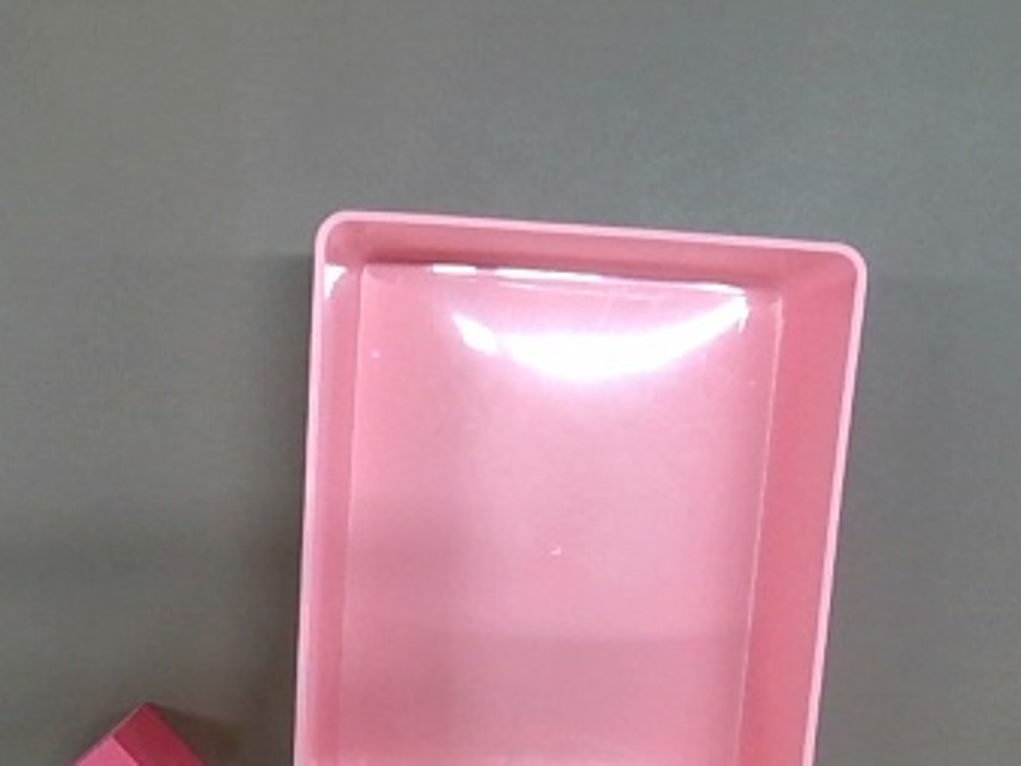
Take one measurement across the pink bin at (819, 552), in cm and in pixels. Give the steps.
Real size ≈ 24.4 cm
Edges: (300, 557), (829, 593)
Size in pixels = √((829 − 300)² + (593 − 557)²) = 530 px
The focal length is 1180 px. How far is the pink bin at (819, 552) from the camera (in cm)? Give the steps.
Distance = focal length × real size ÷ size in pixels = 1180 × 24.4 ÷ 530 = 54.3 cm
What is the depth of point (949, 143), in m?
0.591
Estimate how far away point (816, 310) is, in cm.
55.6
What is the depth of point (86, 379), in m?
0.614
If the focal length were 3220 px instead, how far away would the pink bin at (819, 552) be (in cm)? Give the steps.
Distance = focal length × real size ÷ size in pixels = 3220 × 24.4 ÷ 530 = 148.2 cm
